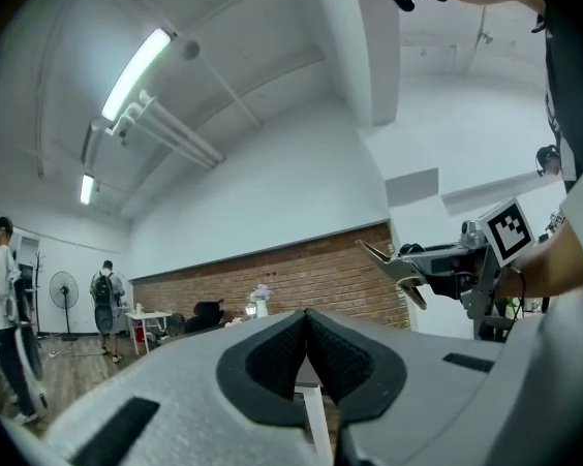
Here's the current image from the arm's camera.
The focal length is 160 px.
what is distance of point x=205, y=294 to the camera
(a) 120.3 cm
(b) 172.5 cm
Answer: (b) 172.5 cm
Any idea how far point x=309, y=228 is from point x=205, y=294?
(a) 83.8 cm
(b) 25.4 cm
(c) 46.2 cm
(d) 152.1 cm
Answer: (d) 152.1 cm
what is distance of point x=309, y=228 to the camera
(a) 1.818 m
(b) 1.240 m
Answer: (b) 1.240 m
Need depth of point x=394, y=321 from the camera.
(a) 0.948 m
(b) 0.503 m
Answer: (a) 0.948 m
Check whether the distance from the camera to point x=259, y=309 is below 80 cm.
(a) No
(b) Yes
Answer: (a) No
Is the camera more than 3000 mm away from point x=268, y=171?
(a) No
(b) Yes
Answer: (a) No
